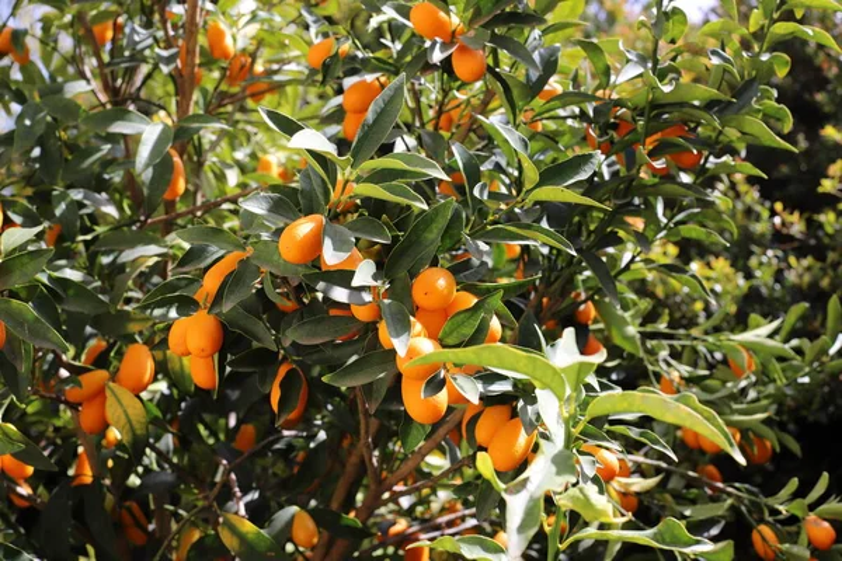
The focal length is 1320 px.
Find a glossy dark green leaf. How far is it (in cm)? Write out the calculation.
Position in the image: (379, 121)
Endpoints: (354, 164), (404, 76)
Size in the image = √((404 − 354)² + (164 − 76)²) = 101 px
Actual size ≈ 5.7 cm
Depth = focal length × actual size ÷ size in the image = 1320 × 5.7 ÷ 101 = 74.5 cm
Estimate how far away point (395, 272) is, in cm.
73.7
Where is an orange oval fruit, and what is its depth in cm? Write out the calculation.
Position in the image: (277, 393)
Endpoints: (282, 363), (295, 422)
Size in the image = √((295 − 282)² + (422 − 363)²) = 60 px
Actual size ≈ 4.1 cm
Depth = focal length × actual size ÷ size in the image = 1320 × 4.1 ÷ 60 = 90.2 cm
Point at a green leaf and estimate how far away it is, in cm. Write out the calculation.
Position in the image: (503, 363)
Endpoints: (410, 362), (563, 376)
Size in the image = √((563 − 410)² + (376 − 362)²) = 154 px
Actual size ≈ 7.2 cm
Depth = focal length × actual size ÷ size in the image = 1320 × 7.2 ÷ 154 = 61.7 cm
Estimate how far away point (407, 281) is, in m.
0.74
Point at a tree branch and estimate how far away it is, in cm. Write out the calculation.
Position in the image: (199, 208)
Endpoints: (142, 226), (263, 187)
Size in the image = √((263 − 142)² + (226 − 187)²) = 127 px
Actual size ≈ 9.7 cm
Depth = focal length × actual size ÷ size in the image = 1320 × 9.7 ÷ 127 = 100.8 cm
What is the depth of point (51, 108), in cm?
95.4
